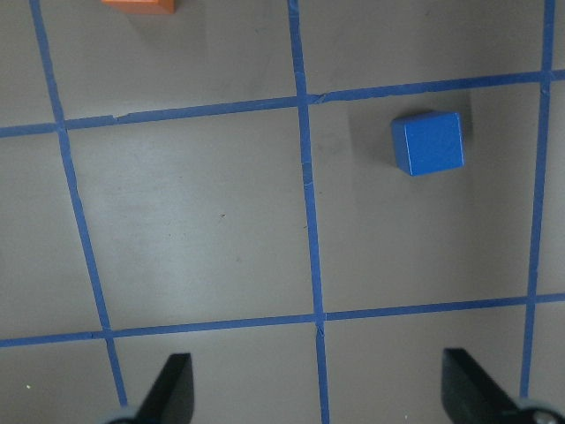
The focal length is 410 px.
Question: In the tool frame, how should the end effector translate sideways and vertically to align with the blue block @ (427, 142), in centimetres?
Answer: right by 11.5 centimeters, up by 9.6 centimeters

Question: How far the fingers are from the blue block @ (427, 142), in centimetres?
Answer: 26.4 centimeters

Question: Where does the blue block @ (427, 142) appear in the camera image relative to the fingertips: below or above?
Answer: above

